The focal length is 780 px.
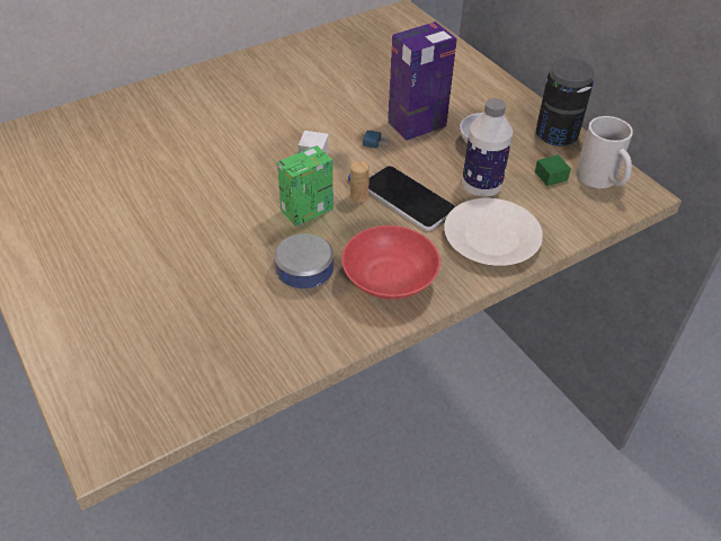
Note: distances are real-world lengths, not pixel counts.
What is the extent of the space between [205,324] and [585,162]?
25.60 inches

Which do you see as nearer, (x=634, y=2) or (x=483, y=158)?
(x=483, y=158)

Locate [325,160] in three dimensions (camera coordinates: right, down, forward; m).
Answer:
(-0.052, -0.162, 1.145)

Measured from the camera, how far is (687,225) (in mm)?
1493

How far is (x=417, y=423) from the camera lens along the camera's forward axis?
6.607 ft

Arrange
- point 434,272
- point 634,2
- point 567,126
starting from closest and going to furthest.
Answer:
point 434,272 → point 567,126 → point 634,2

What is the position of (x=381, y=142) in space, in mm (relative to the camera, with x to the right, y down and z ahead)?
(35, -217, 1321)

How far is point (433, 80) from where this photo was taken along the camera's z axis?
128.2 centimetres

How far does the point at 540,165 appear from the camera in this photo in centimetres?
126.8

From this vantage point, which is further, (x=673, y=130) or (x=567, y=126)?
(x=673, y=130)

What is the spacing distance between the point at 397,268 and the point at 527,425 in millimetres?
1045

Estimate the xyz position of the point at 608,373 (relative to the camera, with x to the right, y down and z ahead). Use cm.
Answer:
(59.6, 24.7, 188.2)

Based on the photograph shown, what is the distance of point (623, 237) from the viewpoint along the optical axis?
4.000 ft

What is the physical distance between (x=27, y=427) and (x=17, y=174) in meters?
0.955

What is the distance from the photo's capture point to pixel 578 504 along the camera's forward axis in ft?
6.131

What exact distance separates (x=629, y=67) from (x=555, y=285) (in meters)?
0.624

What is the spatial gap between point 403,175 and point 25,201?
0.605 m

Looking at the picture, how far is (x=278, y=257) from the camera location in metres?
1.096

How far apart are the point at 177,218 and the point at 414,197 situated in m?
0.371

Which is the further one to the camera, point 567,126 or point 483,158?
point 567,126

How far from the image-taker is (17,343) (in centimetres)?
102.7

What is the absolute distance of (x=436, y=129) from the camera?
4.473 ft

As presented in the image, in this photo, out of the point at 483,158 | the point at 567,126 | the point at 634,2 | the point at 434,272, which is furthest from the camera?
the point at 634,2
